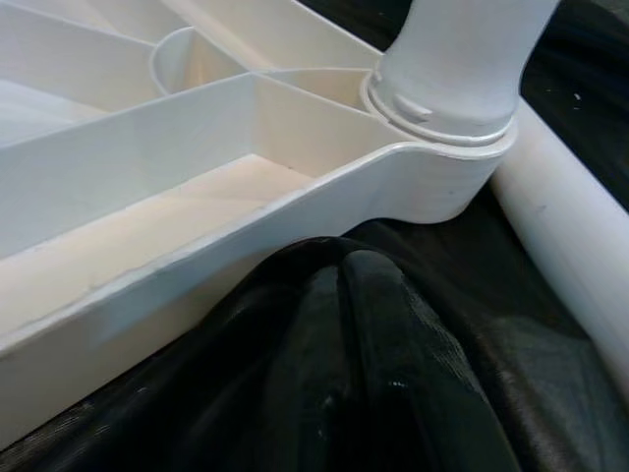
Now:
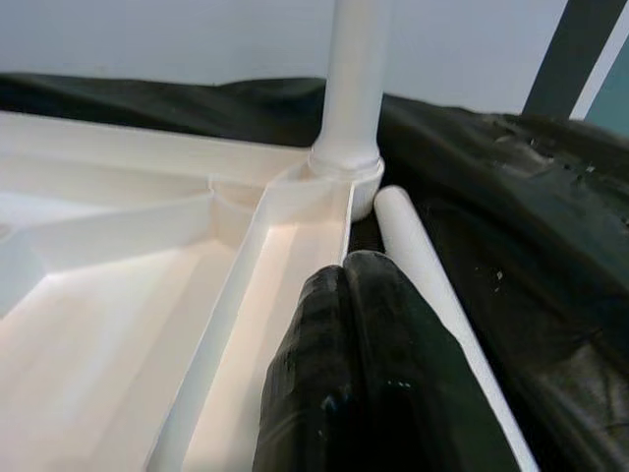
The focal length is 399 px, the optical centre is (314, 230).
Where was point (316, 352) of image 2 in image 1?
on the gripper
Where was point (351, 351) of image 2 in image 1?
on the gripper
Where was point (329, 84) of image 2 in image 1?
out of view
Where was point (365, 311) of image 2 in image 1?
on the gripper
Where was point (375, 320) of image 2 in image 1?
on the gripper
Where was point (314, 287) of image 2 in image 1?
on the gripper
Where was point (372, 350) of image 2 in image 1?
on the gripper
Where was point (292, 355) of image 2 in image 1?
on the gripper
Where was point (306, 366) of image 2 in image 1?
on the gripper
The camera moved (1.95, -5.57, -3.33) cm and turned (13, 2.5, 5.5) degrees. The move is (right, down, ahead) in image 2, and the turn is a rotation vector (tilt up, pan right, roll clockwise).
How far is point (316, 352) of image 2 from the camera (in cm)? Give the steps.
Same point in image 1: it moves with the camera, so can't triangulate
Depth ≈ 6.2 cm
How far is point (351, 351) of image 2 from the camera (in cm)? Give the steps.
Same point in image 1: it moves with the camera, so can't triangulate
Depth ≈ 6.3 cm
